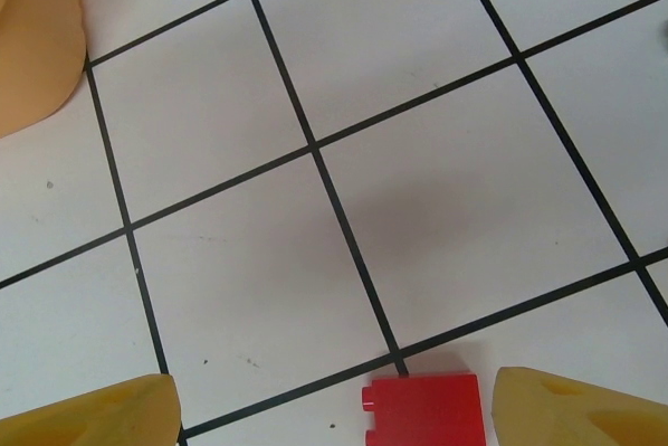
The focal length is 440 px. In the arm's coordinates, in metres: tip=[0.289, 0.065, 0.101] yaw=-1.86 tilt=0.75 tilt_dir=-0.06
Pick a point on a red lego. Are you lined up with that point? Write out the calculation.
Red lego: at (429, 415)
Going straight down, the gripper lands at: (378, 373)
Offset right in the image ≈ 0.019 m
Offset up in the image ≈ -0.014 m
Image right, in the arm's axes = (cos(yaw), sin(yaw)) = (cos(-1.86), sin(-1.86)) = (-0.285, -0.958)
Image up, in the arm's axes = (-sin(yaw), cos(yaw)) = (0.958, -0.285)
Move = offset right * image right + offset up * image up = 0.019 * (-0.285, -0.958) + (-0.014) * (0.958, -0.285) = (-0.019, -0.014) m
Goal = tip + move = (0.289, 0.065) + (-0.019, -0.014) = (0.270, 0.051) m
Length of the move = sqrt((-0.019)^2 + (-0.014)^2) = 0.024 m
Lined up (within 0.02 m)? 0.024 >= 0.02, so no
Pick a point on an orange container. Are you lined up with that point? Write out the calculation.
Orange container: at (25, 32)
Going straight down, the gripper lands at: (378, 373)
Offset right in the image ≈ -0.144 m
Offset up in the image ≈ 0.147 m
Image right, in the arm's axes = (cos(yaw), sin(yaw)) = (cos(-1.86), sin(-1.86)) = (-0.285, -0.958)
Image up, in the arm's axes = (-sin(yaw), cos(yaw)) = (0.958, -0.285)
Move = offset right * image right + offset up * image up = -0.144 * (-0.285, -0.958) + 0.147 * (0.958, -0.285) = (0.182, 0.096) m
Goal = tip + move = (0.289, 0.065) + (0.182, 0.096) = (0.471, 0.161) m
Length of the move = sqrt(0.182^2 + 0.096^2) = 0.206 m
Lined up (within 0.02 m)? 0.206 >= 0.02, so no
